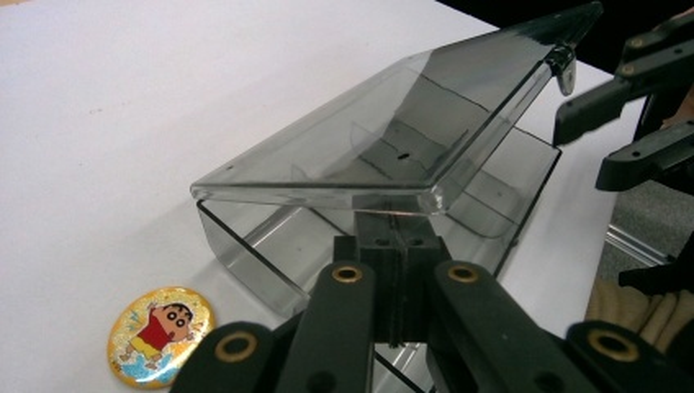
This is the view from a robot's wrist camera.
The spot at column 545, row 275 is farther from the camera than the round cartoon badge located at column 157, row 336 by sixty millimetres.
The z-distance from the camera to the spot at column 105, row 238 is one hundred eighty-seven millimetres.
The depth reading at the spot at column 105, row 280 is one hundred seventy-three millimetres.
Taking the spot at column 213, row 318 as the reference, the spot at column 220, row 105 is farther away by one hundred four millimetres.
